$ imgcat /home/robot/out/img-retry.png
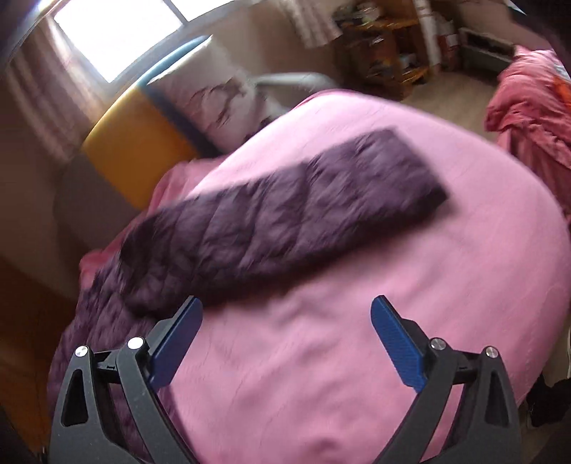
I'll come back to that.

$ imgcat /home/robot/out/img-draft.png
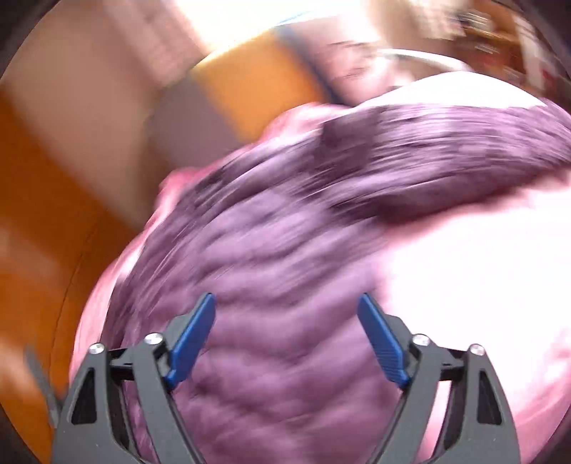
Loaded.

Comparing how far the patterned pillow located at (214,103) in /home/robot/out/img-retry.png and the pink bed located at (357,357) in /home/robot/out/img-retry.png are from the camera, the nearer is the pink bed.
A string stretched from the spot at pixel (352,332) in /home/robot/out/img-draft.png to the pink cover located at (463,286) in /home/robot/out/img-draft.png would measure 0.095 meters.
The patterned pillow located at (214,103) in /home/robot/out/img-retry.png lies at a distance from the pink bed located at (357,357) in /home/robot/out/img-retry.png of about 0.879 meters.
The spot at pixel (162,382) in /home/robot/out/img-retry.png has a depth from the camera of 0.063 meters.
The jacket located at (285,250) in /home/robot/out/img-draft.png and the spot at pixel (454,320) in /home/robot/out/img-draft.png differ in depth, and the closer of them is the spot at pixel (454,320) in /home/robot/out/img-draft.png.
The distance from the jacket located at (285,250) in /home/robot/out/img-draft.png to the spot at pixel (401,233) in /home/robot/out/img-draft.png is 0.111 meters.
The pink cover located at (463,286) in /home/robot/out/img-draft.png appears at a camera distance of 0.124 meters.
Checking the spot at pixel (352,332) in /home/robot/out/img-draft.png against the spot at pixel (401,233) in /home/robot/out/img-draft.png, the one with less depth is the spot at pixel (352,332) in /home/robot/out/img-draft.png.
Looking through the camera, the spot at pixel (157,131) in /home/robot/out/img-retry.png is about 0.736 meters away.
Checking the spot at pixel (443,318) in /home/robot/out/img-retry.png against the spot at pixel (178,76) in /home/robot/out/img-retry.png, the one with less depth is the spot at pixel (443,318) in /home/robot/out/img-retry.png.
